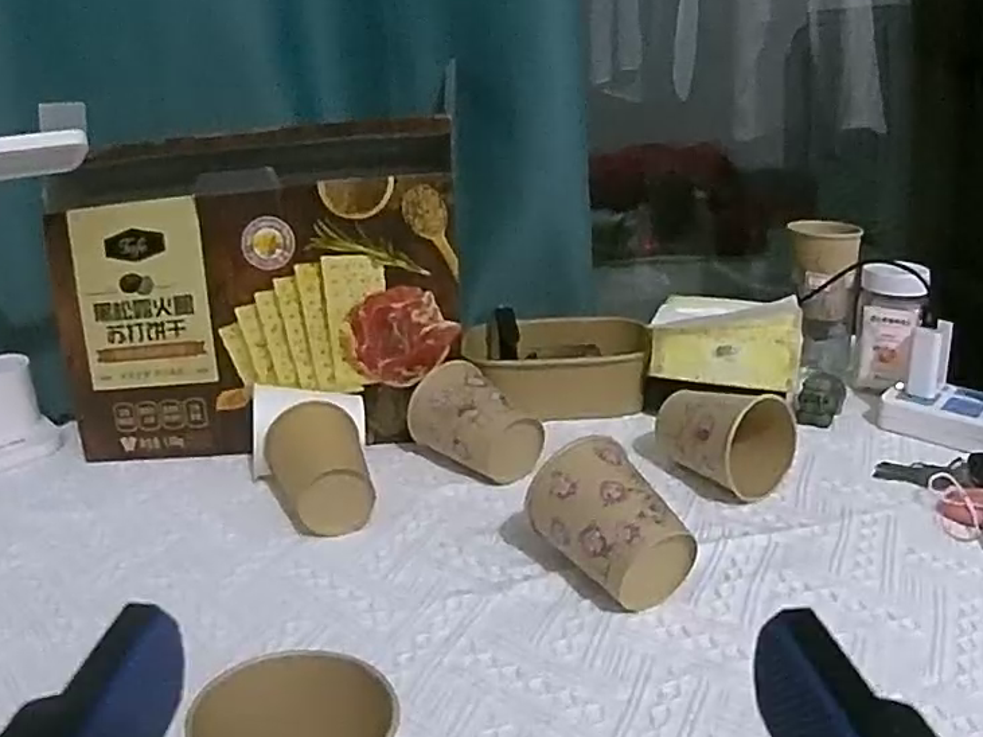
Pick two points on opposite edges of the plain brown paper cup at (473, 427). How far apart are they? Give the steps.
Actual span ≈ 6.0 cm
Opposite edges: (456, 461), (495, 387)
Apparent span = √((495 - 456)² + (461 - 387)²) = 84 px
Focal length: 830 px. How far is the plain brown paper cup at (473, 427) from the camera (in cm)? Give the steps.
Distance = focal length × actual span / apparent span = 830 × 6.0 / 84 = 59.3 cm
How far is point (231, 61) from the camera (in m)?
0.671
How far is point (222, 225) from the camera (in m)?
0.604
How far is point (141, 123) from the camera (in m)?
0.676
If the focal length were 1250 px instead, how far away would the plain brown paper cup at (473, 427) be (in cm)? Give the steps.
Distance = focal length × actual span / apparent span = 1250 × 6.0 / 84 = 89.3 cm
